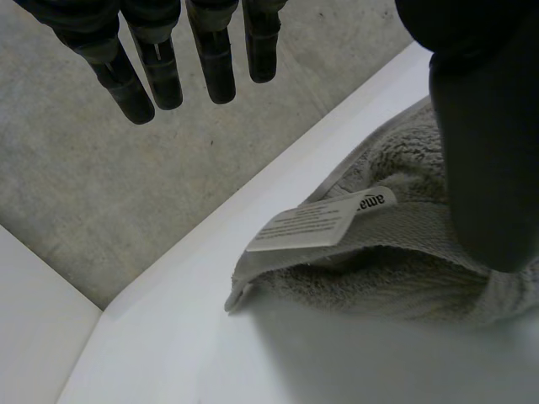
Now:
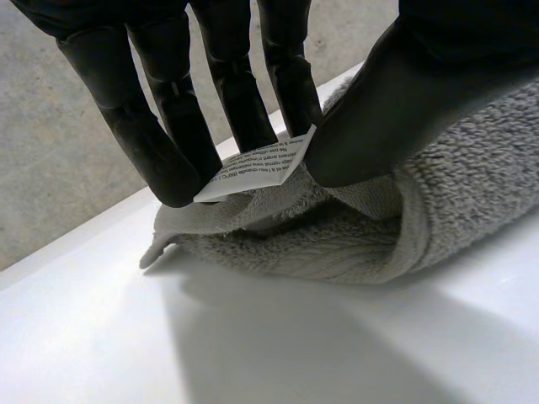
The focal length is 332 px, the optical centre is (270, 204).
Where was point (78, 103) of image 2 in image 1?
[171, 126]
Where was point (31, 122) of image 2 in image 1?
[137, 150]
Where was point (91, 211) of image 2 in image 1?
[194, 220]
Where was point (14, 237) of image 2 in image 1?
[138, 250]
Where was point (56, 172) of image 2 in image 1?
[162, 191]
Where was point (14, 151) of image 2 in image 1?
[128, 177]
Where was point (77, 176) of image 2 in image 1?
[178, 191]
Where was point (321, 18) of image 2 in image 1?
out of view
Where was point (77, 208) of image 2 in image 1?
[183, 219]
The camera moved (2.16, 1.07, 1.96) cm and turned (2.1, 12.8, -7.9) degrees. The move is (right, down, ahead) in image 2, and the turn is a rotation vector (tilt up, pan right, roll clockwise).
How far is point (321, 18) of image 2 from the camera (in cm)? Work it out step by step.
In image 1: out of view, so can't triangulate
Depth by eye: about 66.6 cm
